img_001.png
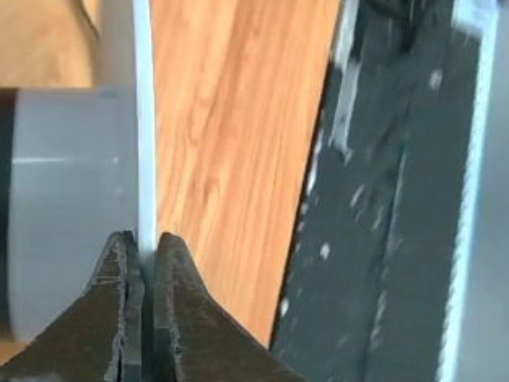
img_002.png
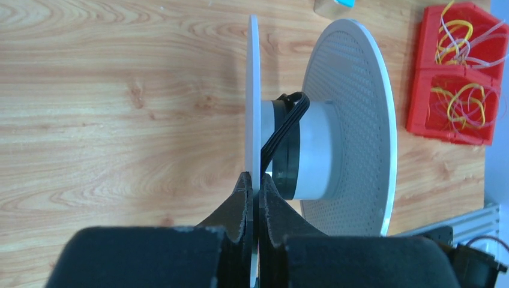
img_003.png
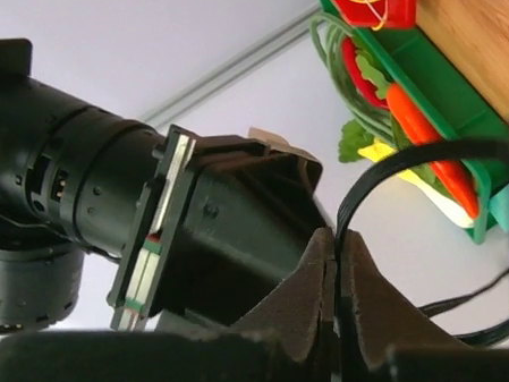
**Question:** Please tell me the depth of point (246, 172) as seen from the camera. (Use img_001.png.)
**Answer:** ~15.9 inches

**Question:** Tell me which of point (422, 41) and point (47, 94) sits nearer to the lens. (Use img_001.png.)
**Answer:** point (47, 94)

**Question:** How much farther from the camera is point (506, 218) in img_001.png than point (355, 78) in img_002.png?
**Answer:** 13.9 inches

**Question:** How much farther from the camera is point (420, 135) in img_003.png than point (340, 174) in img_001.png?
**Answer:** 2.8 inches

